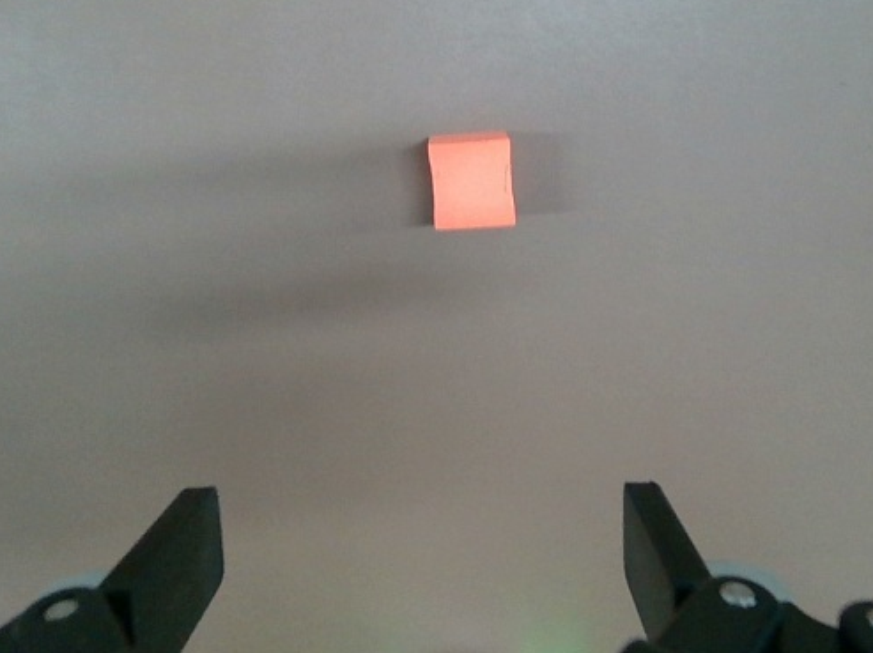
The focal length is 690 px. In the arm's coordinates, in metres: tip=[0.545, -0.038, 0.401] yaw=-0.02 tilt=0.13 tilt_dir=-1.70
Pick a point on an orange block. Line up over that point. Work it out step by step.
Orange block: at (471, 183)
Where the gripper would land: (455, 209)
Offset right in the image ≈ 0.013 m
Offset up in the image ≈ 0.019 m
Image right, in the arm's axes = (cos(yaw), sin(yaw)) = (cos(-0.02), sin(-0.02)) = (1.000, -0.020)
Image up, in the arm's axes = (-sin(yaw), cos(yaw)) = (0.020, 1.000)
Move = offset right × image right + offset up × image up = 0.013 × (1.000, -0.020) + 0.019 × (0.020, 1.000) = (0.013, 0.019) m
Target = tip + move = (0.545, -0.038) + (0.013, 0.019) = (0.558, -0.019) m
Length of the move = √(0.013² + 0.019²) = 0.023 m
Lined up before moving (within 0.02 m)? 0.023 ≥ 0.02, so no
